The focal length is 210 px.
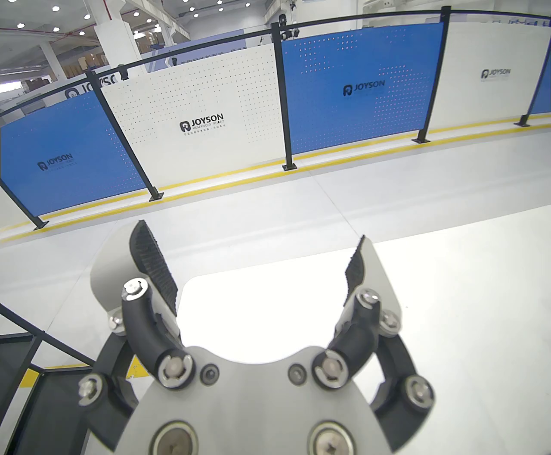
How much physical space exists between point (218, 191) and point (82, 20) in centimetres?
531.4

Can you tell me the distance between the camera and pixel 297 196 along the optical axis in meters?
1.71

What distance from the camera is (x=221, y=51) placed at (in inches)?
58.26

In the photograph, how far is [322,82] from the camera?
5.503ft

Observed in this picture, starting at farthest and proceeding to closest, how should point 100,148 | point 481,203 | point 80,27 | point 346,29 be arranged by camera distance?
1. point 80,27
2. point 100,148
3. point 346,29
4. point 481,203

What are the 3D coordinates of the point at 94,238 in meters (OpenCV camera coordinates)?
(-1.468, 0.074, 1.762)

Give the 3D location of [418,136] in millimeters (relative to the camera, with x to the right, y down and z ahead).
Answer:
(1645, -972, 2060)

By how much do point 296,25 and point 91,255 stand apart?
2368mm

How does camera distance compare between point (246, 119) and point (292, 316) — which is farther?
point (246, 119)

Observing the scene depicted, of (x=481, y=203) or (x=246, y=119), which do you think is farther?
(x=246, y=119)

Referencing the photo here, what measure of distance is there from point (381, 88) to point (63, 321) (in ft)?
9.82

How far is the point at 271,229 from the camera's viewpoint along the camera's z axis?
1482 millimetres

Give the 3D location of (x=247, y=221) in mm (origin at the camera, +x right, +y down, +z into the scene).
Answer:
(-104, -64, 1587)

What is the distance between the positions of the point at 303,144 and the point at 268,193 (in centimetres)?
64.9

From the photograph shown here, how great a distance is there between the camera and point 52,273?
1.52 m

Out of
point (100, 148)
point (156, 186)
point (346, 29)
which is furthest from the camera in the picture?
point (156, 186)

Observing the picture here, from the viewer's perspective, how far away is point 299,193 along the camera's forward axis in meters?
1.74

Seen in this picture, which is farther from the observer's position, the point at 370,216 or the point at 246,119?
the point at 246,119

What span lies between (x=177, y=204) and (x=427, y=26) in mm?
2598

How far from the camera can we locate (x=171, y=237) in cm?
160.7

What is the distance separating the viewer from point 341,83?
5.569 feet

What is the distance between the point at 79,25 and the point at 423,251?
21.967 ft

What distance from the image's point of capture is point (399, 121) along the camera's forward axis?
6.407 ft
